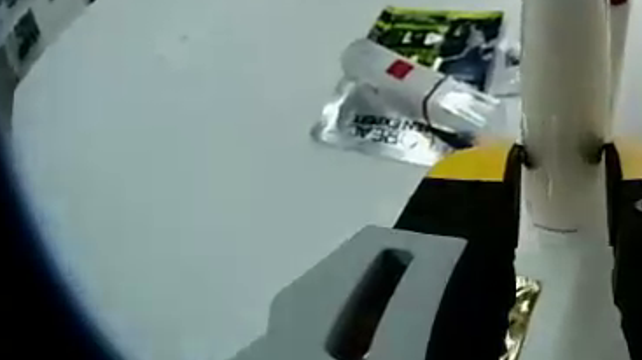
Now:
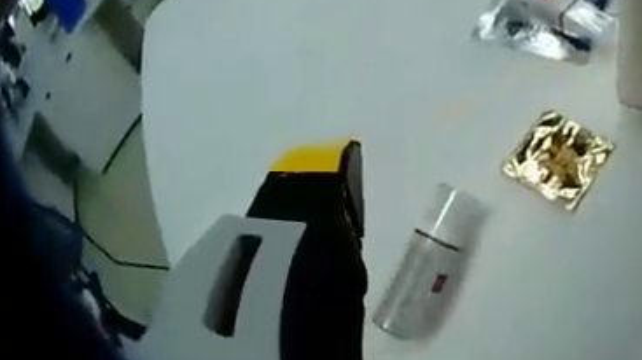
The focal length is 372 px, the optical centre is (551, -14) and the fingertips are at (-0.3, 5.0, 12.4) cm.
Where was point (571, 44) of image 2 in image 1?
[444, 142]
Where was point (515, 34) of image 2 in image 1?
[366, 133]
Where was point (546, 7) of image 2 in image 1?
[403, 92]
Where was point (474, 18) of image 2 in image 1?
[316, 111]
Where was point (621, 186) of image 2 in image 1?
[565, 345]
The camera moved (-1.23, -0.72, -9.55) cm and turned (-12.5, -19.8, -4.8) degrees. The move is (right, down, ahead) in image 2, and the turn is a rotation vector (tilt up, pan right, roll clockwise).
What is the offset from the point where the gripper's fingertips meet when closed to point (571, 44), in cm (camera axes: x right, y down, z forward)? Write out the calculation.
Same point in image 1: (444, 142)
Lens distortion: too large to triangulate
Depth ≈ 33.3 cm
Right of the camera = (x − centre x) × depth ÷ focal length = (571 − 551) × 33.3 ÷ 372 = 1.8 cm
Down from the camera = (y − centre y) × depth ÷ focal length = (44 − (-14)) × 33.3 ÷ 372 = 5.2 cm
Offset = (right, down, depth) − fingertips = (1.8, 5.2, 33.3) − (-0.3, 5.0, 12.4) = (2.1, 0.2, 20.9) cm
Would the fingertips close on that exact spot? no
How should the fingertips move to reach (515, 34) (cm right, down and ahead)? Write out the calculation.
Same point in image 1: (366, 133)
Lens distortion: too large to triangulate
Depth ≈ 35.1 cm
Right of the camera = (x − centre x) × depth ÷ focal length = (515 − 551) × 35.1 ÷ 372 = -3.4 cm
Down from the camera = (y − centre y) × depth ÷ focal length = (34 − (-14)) × 35.1 ÷ 372 = 4.5 cm
Offset = (right, down, depth) − fingertips = (-3.4, 4.5, 35.1) − (-0.3, 5.0, 12.4) = (-3.1, -0.5, 22.7) cm
Would the fingertips close on that exact spot? no
